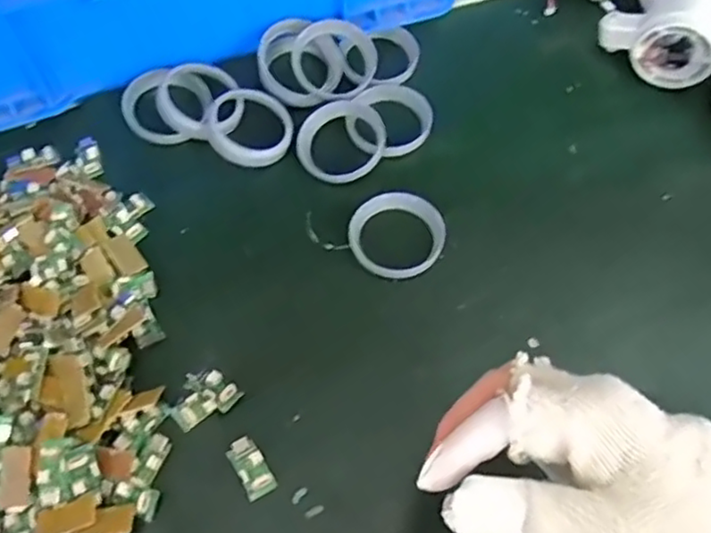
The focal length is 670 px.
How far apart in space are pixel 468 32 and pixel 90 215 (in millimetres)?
320

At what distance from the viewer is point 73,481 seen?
0.346 metres

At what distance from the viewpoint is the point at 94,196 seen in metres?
0.443

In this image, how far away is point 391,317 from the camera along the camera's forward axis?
40.3 centimetres

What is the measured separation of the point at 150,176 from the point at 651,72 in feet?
1.215

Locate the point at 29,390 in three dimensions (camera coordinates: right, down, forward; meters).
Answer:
(-0.183, 0.070, 0.376)

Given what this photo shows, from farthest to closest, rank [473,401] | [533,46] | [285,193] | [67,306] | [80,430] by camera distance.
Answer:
[533,46] → [285,193] → [67,306] → [80,430] → [473,401]

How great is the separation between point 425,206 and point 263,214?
10.8cm

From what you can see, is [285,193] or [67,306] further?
[285,193]

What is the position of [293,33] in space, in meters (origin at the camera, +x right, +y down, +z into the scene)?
(-0.045, -0.171, 0.489)

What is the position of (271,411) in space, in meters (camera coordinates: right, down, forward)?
(-0.047, 0.082, 0.377)

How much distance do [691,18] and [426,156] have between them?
20.0 centimetres

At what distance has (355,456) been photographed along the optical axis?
1.201ft

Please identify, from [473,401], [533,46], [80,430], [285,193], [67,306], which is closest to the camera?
[473,401]

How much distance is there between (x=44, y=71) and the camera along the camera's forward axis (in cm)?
46.0

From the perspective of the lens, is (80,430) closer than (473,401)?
No

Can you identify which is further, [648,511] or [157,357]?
[157,357]

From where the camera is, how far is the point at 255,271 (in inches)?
16.52

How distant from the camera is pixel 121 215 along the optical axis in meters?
0.434

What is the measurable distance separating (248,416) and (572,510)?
0.623ft

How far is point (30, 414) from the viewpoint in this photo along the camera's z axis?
14.59 inches

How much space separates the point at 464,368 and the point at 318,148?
18.4 centimetres

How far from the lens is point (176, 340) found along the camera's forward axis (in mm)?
395
